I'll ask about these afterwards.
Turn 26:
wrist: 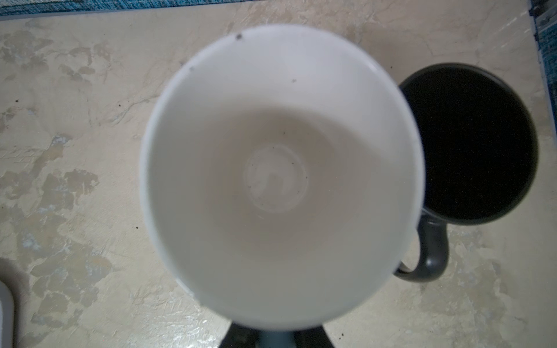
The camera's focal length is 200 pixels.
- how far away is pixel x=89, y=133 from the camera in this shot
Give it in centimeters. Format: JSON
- {"estimate_cm": 21.2}
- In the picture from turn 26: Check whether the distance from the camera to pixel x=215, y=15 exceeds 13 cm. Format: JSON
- {"estimate": true}
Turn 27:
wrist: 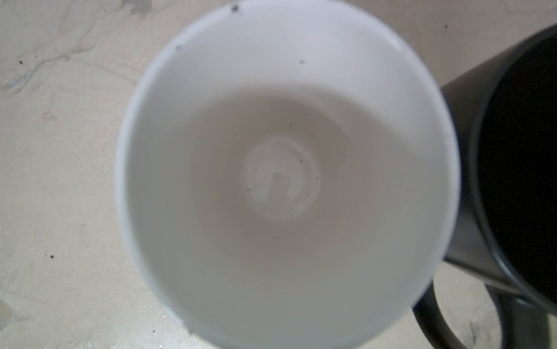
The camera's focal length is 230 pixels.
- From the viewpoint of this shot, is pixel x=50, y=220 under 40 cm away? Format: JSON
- {"estimate": true}
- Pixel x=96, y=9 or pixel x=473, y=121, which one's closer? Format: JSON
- {"estimate": "pixel x=473, y=121"}
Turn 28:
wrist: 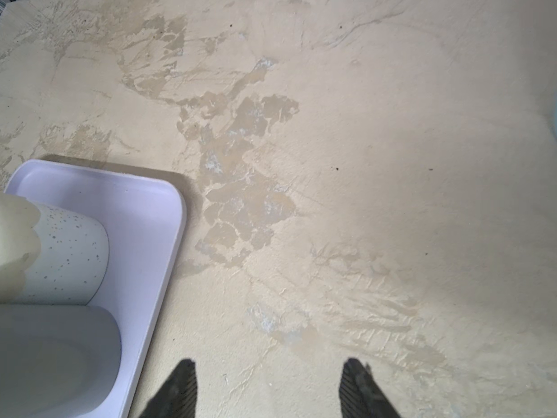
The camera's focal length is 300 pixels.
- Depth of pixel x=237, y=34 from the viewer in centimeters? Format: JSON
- {"estimate_cm": 30.9}
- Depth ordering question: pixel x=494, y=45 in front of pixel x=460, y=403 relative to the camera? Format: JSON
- {"estimate": false}
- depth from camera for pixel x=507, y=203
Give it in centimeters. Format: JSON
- {"estimate_cm": 18.9}
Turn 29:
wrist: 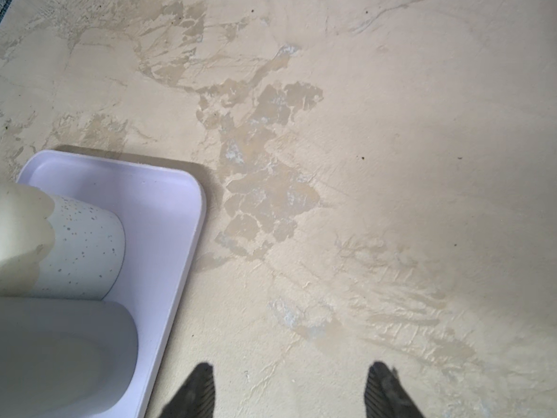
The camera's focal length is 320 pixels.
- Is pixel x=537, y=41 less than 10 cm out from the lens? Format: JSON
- {"estimate": false}
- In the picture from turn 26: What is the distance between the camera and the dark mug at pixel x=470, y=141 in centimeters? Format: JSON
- {"estimate_cm": 13.1}
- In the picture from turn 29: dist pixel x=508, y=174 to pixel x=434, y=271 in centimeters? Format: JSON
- {"estimate_cm": 7.2}
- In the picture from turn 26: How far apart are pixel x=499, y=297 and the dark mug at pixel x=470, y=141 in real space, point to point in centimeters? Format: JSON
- {"estimate_cm": 15.8}
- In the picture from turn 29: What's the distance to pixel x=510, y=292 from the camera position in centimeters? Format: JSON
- {"estimate_cm": 17.5}
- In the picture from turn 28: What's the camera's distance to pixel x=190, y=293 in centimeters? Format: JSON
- {"estimate_cm": 24.5}
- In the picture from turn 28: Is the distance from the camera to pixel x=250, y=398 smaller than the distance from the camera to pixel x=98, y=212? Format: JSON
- {"estimate": true}
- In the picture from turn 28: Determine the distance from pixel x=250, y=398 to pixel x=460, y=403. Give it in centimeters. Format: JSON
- {"estimate_cm": 12.5}
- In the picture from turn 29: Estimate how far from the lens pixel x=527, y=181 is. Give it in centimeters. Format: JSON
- {"estimate_cm": 18.6}
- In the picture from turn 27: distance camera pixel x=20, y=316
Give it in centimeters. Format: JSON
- {"estimate_cm": 15.7}
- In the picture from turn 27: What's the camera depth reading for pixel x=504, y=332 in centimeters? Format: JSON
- {"estimate_cm": 8.4}
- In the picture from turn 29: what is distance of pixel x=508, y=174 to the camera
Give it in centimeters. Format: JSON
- {"estimate_cm": 19.1}
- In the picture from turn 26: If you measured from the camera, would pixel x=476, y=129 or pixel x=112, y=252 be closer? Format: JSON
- {"estimate": "pixel x=476, y=129"}
